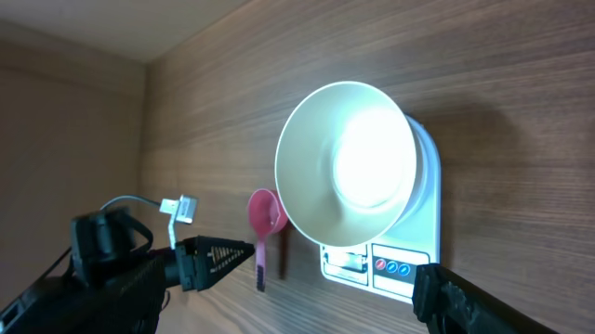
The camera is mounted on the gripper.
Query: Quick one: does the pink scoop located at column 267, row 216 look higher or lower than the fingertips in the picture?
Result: Higher.
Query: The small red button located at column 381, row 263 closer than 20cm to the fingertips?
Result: Nope.
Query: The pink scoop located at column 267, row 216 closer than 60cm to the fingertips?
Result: Yep.
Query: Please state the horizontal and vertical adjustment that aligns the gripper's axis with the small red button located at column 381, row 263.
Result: Right 10.0cm, down 17.8cm.
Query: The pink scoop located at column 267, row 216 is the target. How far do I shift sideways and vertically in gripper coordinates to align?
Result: Left 4.6cm, down 20.6cm.
